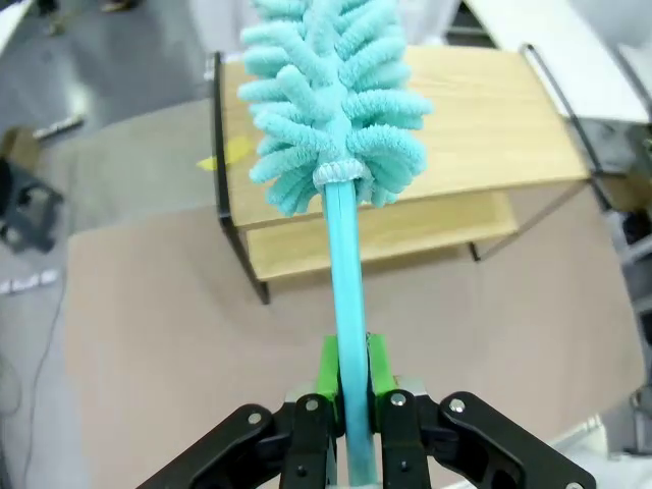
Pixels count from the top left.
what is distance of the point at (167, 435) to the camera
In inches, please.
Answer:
20.9 in
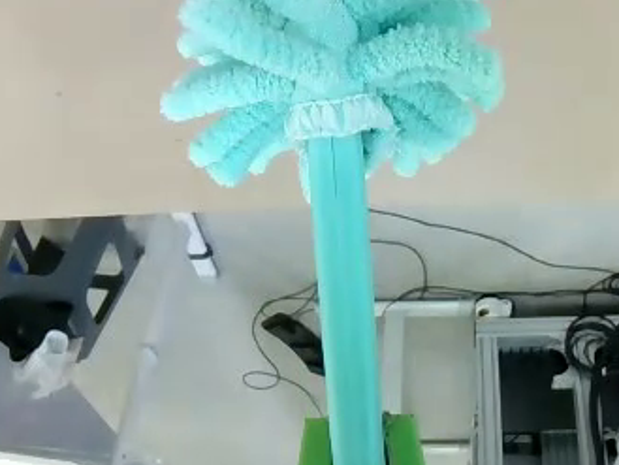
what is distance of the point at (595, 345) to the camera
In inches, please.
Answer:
71.6 in
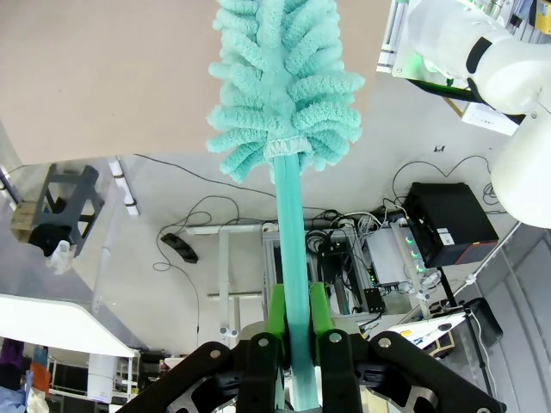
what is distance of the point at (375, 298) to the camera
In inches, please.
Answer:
65.4 in
